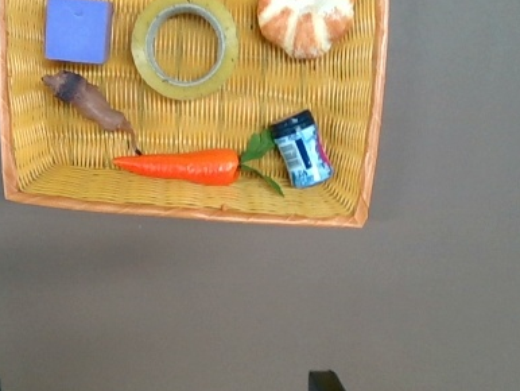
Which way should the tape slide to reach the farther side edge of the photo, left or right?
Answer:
right
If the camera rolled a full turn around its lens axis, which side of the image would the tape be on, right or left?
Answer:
left
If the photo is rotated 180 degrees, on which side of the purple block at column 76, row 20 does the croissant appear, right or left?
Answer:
left
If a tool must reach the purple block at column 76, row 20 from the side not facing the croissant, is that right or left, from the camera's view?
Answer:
left
